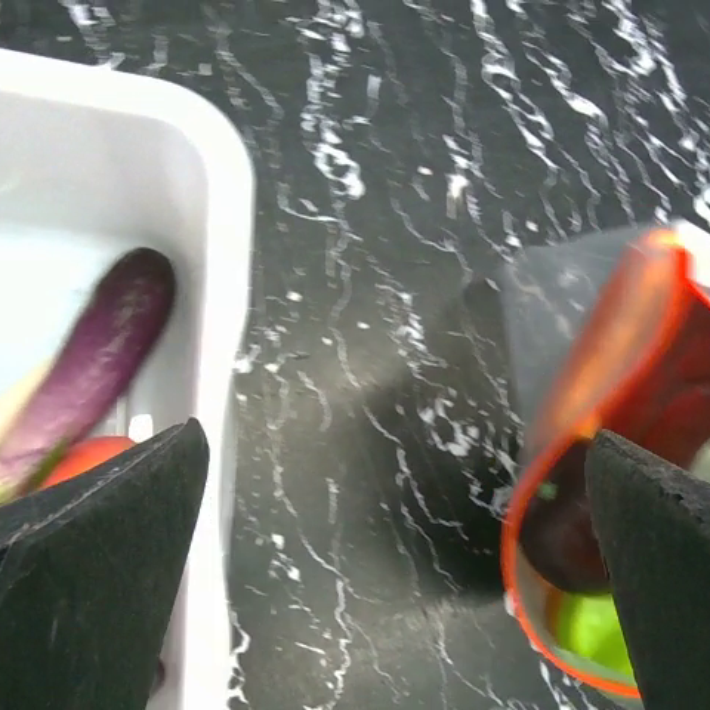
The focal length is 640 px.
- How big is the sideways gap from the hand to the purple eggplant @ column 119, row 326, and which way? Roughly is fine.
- It comes to 0.15 metres to the left.
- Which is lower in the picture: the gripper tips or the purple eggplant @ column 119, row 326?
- In the picture, the gripper tips appear lower than the purple eggplant @ column 119, row 326.
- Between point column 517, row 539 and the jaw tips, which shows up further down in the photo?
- Point column 517, row 539 is further down in the photo.
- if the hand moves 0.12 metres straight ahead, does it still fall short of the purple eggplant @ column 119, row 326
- Yes
